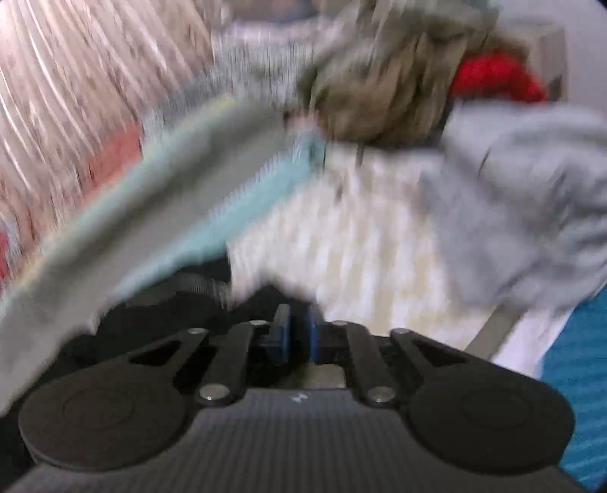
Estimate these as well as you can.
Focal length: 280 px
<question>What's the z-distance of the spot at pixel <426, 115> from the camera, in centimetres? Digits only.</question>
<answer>23.9</answer>
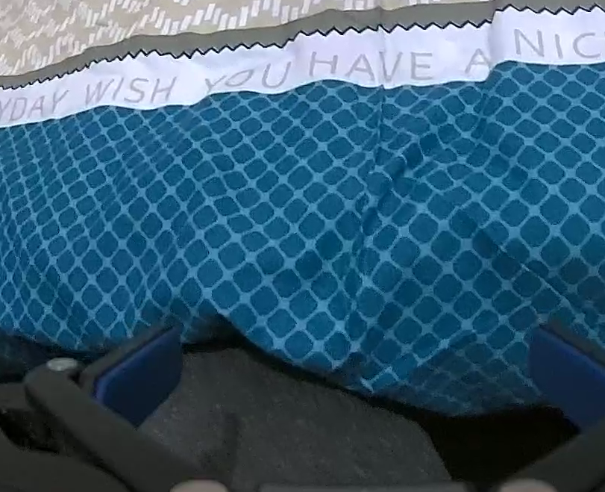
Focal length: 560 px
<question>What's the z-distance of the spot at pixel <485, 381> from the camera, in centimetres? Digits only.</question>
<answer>21.0</answer>
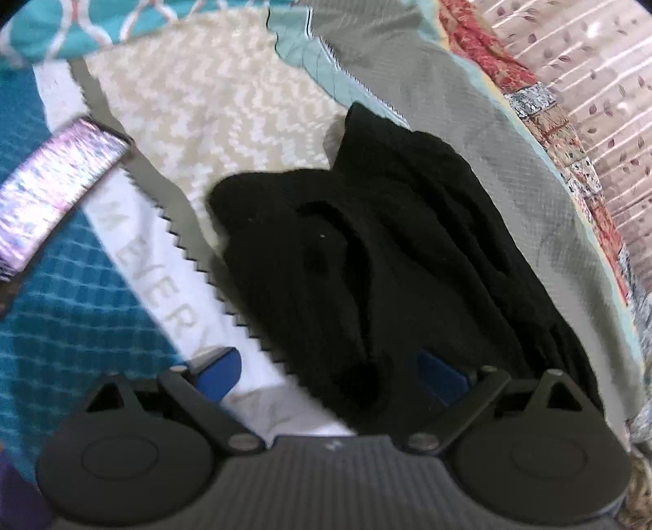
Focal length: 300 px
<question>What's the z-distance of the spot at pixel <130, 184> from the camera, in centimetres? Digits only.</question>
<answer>17.0</answer>
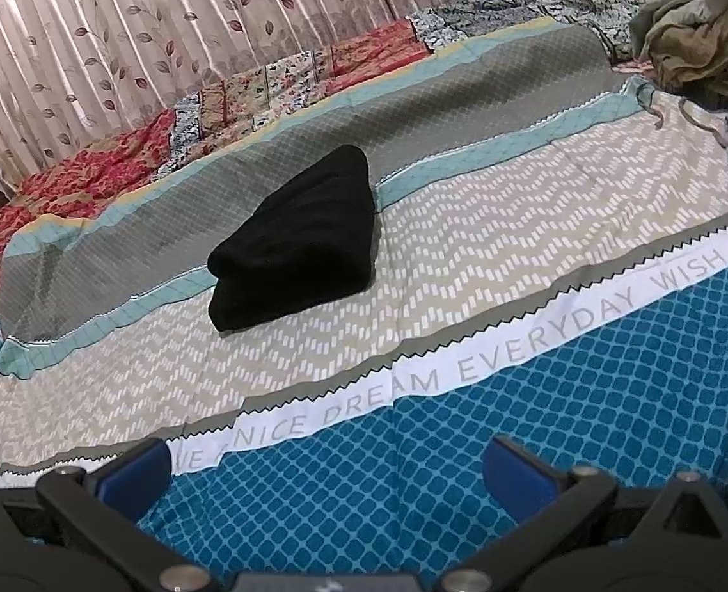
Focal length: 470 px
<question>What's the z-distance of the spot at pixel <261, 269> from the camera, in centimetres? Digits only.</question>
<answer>46.8</answer>
